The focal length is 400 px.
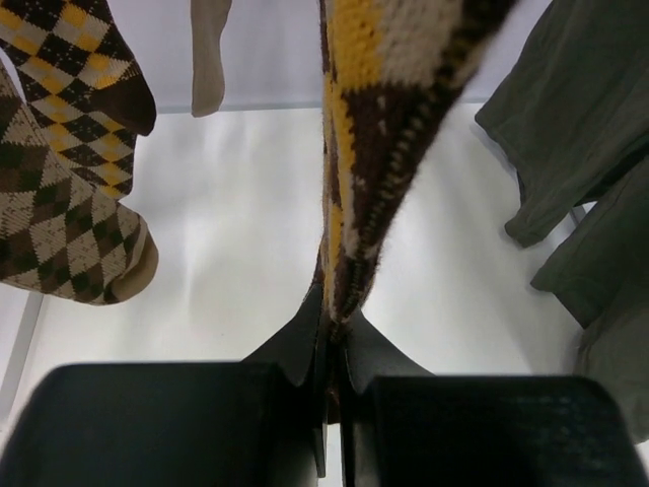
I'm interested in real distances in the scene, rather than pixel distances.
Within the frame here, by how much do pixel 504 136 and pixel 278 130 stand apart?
299 millimetres

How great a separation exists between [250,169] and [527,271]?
1.147 feet

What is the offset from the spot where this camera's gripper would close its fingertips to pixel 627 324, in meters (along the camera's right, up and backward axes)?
(0.233, -0.044, -0.159)

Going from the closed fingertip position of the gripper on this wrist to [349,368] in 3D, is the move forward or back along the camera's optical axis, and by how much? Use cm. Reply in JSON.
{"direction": "back", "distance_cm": 7.3}

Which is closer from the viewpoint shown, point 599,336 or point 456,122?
point 599,336

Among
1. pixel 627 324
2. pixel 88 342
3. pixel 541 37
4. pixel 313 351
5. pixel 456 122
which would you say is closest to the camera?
pixel 313 351

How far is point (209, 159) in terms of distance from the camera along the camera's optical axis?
0.509 meters

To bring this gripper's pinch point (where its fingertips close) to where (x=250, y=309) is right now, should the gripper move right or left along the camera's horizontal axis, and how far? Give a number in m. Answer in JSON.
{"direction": "left", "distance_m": 0.080}

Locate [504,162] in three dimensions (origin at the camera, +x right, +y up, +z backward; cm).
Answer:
(23.7, 11.0, -53.4)

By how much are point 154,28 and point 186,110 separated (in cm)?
10.7

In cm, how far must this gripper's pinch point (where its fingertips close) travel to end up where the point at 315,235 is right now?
30.3

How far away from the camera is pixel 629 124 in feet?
1.036

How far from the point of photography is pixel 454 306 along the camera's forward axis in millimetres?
410

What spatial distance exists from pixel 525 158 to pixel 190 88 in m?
0.457

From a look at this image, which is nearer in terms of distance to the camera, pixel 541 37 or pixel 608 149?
pixel 608 149

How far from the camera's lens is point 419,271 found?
432 millimetres

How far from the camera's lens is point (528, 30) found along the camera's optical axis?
0.528 meters

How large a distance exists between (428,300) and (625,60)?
0.275m

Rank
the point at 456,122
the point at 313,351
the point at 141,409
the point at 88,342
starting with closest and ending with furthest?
the point at 141,409
the point at 313,351
the point at 88,342
the point at 456,122

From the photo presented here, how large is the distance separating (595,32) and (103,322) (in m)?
0.536

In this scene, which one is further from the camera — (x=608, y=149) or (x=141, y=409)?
(x=608, y=149)

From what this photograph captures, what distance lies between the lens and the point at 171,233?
442 mm

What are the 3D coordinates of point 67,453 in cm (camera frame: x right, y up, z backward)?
(-2.0, -1.6, -3.0)

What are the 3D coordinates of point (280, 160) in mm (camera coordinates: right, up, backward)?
(-64, 108, -513)

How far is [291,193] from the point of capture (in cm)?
48.4

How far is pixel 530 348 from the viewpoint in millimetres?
389

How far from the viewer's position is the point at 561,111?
0.414m
